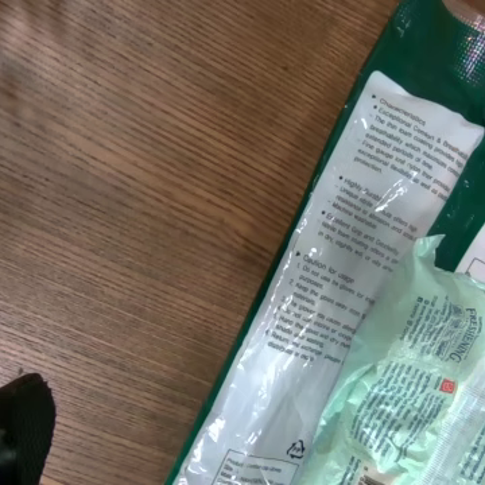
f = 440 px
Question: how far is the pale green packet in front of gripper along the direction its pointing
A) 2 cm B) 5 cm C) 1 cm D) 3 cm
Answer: B

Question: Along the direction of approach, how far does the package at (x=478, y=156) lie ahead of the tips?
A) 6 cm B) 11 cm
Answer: B

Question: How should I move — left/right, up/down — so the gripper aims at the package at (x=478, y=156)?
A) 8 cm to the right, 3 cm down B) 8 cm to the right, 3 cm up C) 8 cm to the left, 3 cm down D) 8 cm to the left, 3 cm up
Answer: B

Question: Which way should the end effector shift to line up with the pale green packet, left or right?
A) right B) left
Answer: A

